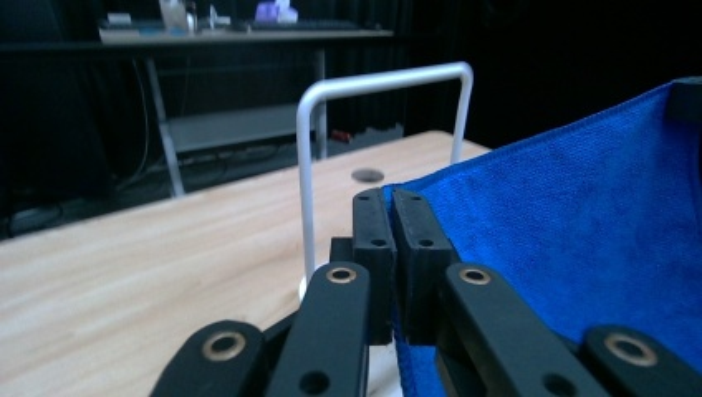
Prompt: Depth of the spot at 326,70 minus depth of the spot at 96,230?
Response: Roughly 6 feet farther from the camera.

Prompt: What is the direct line distance between the spot at 326,70 and the spot at 128,199?
Response: My estimate is 4 feet.

Prompt: Would you say the spot at 128,199 sits under 3 feet away from the camera?
Response: No.

Prompt: Depth comparison between the spot at 636,366 and the spot at 434,255: which is farther?
Response: The spot at 434,255 lies farther out.

Prompt: Of the two, the spot at 30,96 and the spot at 126,100, which is closest to the camera?
Response: The spot at 30,96 is nearer.

Prompt: Please determine how far apart the spot at 636,366 and the spot at 30,96 are.
Response: It comes to 6 feet.

Prompt: Give the 3D distance separating the spot at 434,255 and the spot at 126,100.
Response: Looks like 6 feet.

